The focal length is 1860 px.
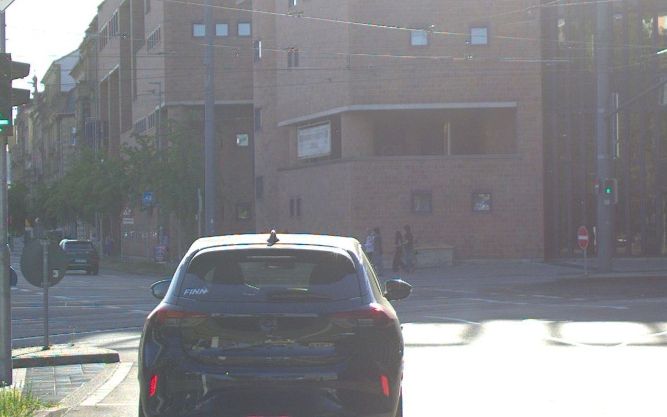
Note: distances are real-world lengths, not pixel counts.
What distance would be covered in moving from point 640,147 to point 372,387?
6301 centimetres

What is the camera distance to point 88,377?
62.5 feet

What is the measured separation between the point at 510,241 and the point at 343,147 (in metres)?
8.82

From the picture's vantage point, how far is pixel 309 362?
11.3 meters

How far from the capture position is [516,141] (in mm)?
76696

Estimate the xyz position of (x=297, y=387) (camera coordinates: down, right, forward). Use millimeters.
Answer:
(1070, -213, 11134)

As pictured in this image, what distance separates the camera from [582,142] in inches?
2936

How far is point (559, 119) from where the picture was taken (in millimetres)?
74585

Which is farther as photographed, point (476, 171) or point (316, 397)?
point (476, 171)

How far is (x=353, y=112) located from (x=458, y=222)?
23.5 feet

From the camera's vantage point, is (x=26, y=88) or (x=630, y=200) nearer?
(x=26, y=88)

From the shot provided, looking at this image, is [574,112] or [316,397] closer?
[316,397]

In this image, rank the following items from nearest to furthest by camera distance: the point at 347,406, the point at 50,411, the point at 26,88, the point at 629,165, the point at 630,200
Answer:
the point at 347,406 < the point at 50,411 < the point at 26,88 < the point at 630,200 < the point at 629,165

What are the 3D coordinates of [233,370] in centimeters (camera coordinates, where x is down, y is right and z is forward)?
(96, -60, 1117)

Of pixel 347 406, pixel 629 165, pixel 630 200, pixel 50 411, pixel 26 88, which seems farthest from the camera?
pixel 629 165

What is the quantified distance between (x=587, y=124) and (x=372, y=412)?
64.5 meters

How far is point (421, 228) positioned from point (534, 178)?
4.94m

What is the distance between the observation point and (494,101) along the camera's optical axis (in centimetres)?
7465

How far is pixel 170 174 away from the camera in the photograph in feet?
260

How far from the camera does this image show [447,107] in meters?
74.9

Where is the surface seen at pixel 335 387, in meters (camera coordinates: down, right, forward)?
(1.07, 0.01, 11.19)

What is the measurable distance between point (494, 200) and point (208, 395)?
65.2 m

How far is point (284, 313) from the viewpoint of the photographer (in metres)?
11.3
